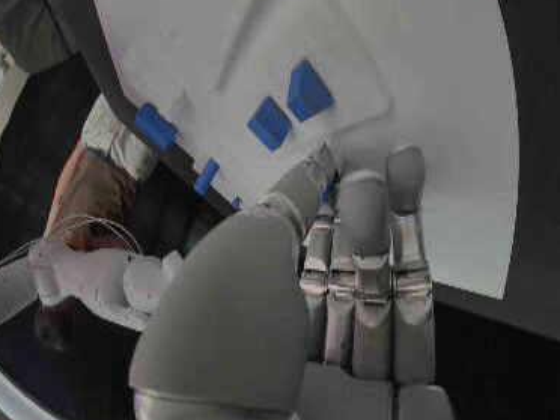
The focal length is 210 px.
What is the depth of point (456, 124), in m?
0.063
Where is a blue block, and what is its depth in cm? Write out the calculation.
Location: (309, 97)
Edges: (292, 74), (319, 112)
Size in pixels = √((319 - 292)² + (112 - 74)²) = 47 px
Actual size ≈ 1.8 cm
Depth = focal length × actual size / size in pixels = 210 × 1.8 / 47 = 8.0 cm
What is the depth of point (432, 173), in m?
0.091
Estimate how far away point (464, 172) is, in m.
0.076
